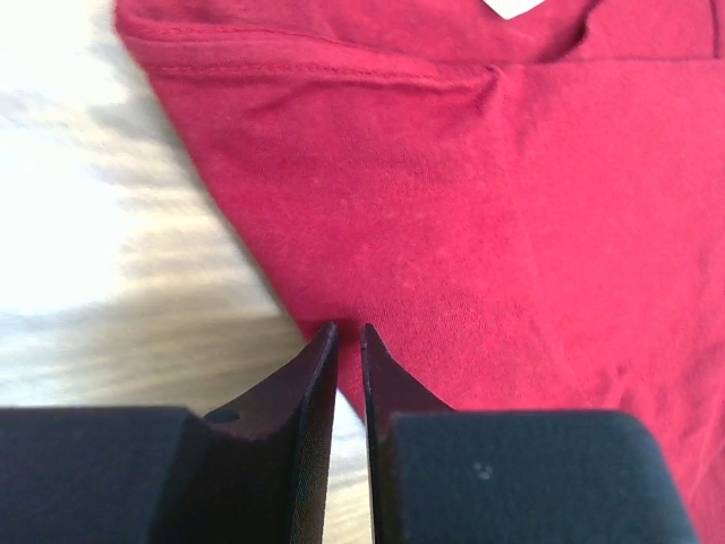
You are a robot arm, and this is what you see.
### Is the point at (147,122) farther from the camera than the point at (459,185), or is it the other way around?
point at (459,185)

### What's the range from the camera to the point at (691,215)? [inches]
8.0

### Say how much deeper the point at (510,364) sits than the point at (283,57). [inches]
2.2

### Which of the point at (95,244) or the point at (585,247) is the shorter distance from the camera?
point at (95,244)

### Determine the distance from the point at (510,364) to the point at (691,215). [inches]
4.7

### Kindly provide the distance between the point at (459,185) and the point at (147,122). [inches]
3.7

